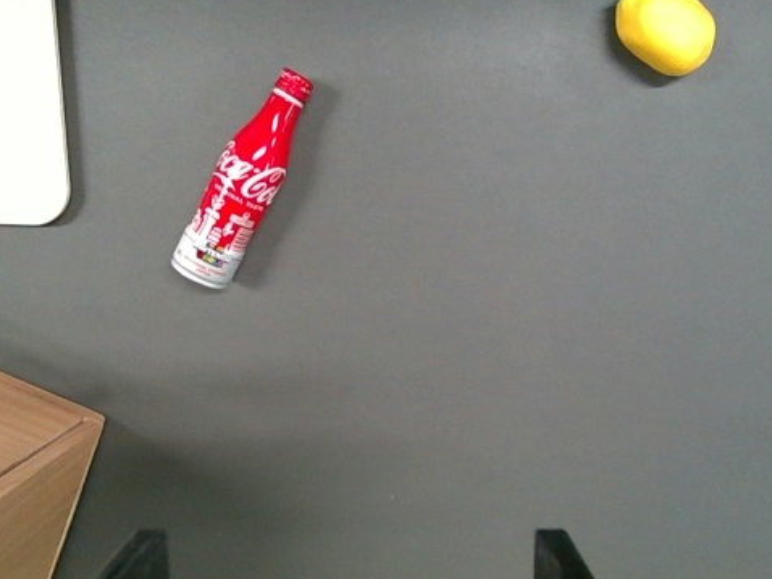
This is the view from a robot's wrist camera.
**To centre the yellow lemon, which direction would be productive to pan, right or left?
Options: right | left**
right

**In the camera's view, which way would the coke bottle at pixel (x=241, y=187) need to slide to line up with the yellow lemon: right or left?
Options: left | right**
right

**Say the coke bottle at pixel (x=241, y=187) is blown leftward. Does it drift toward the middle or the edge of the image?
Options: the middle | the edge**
the edge

